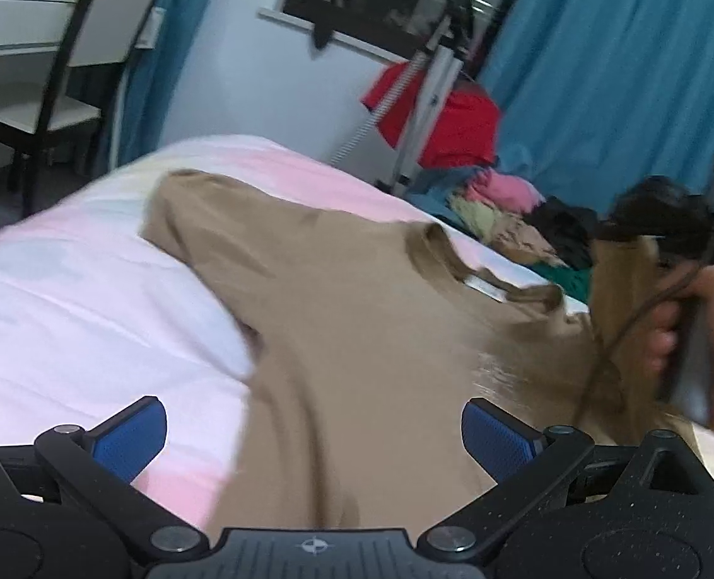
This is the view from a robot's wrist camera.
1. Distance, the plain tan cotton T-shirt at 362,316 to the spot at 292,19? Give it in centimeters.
155.6 centimeters.
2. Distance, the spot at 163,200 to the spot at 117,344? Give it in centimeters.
15.6 centimeters.
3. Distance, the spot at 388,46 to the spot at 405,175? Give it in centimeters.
59.4 centimeters.
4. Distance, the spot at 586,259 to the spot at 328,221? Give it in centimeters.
117.2 centimeters.
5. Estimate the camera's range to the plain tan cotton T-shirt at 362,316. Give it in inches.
15.0 inches.
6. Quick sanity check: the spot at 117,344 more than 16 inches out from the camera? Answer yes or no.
No.
